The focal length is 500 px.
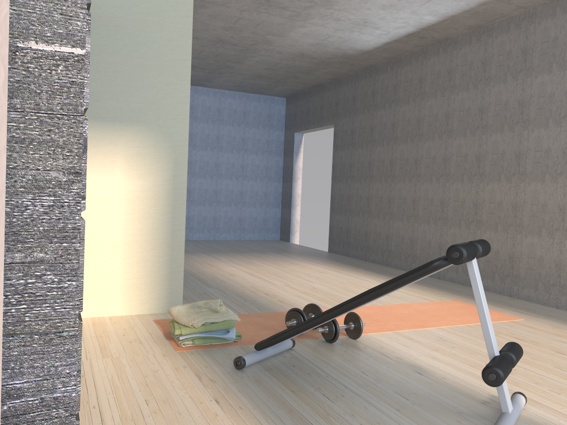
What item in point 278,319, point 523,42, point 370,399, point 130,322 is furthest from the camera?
point 523,42

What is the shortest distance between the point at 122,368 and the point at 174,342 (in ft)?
1.61

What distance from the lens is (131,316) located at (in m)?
3.57

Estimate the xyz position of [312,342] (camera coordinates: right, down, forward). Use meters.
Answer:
(0.18, 0.81, 3.14)

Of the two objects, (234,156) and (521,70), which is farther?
(234,156)

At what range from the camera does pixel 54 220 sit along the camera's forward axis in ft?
1.98

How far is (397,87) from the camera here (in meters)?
6.63

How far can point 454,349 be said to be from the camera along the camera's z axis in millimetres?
3116

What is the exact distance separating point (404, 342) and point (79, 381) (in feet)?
9.40

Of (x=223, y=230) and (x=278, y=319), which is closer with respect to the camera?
(x=278, y=319)

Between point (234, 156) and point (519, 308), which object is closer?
point (519, 308)

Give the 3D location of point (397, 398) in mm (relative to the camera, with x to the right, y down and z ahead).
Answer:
(522, 857, 2317)

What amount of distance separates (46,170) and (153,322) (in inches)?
119

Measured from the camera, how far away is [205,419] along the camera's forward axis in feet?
6.64

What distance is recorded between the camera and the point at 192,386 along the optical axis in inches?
92.7

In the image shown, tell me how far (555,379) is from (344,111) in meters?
5.71

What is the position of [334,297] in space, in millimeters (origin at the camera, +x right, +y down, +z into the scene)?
(456, 768, 4542)

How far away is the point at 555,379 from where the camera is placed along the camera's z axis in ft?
8.73

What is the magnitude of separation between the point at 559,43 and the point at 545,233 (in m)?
1.71

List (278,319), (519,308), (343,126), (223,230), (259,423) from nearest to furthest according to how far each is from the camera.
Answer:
(259,423) < (278,319) < (519,308) < (343,126) < (223,230)

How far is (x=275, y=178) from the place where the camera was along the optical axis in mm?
9773

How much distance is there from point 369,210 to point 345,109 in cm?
170

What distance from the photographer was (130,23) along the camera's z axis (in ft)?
11.5
